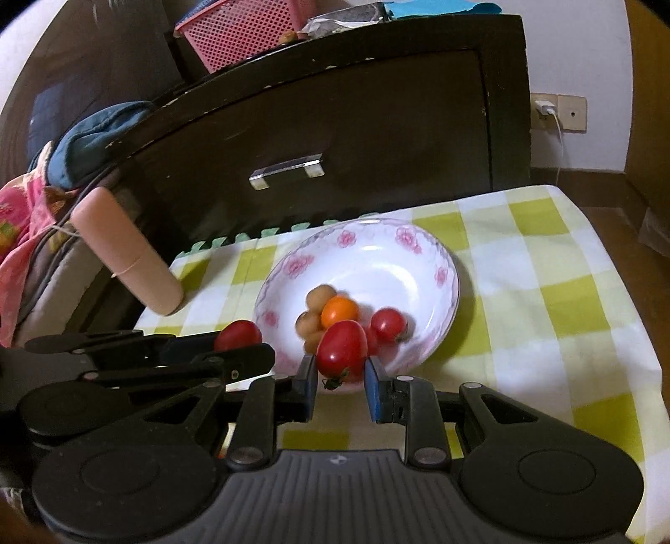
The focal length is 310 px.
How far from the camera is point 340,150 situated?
12.54 inches

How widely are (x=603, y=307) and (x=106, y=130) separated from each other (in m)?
0.71

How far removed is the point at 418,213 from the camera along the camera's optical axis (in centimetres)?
34.0

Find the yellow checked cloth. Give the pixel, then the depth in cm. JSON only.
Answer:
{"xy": [544, 293], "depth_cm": 23.0}

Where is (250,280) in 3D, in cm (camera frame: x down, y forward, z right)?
(-1.2, 36.8, -10.6)

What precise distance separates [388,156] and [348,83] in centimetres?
9.2

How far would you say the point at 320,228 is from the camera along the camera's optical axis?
38.6 cm

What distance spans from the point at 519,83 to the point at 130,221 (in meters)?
0.44

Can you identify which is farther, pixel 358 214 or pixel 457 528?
pixel 358 214

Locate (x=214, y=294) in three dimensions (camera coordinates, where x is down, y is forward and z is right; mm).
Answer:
(5, 376, -157)

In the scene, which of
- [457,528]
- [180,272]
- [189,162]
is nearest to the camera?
[457,528]

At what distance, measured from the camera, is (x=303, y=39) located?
0.31 m

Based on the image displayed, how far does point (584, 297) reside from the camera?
0.21 meters

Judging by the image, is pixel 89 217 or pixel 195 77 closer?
pixel 89 217

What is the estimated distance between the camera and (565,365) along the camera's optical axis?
7.33 inches

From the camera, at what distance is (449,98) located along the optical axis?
9.74 inches

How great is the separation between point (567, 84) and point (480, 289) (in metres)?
0.64

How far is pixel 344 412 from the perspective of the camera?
0.766 ft
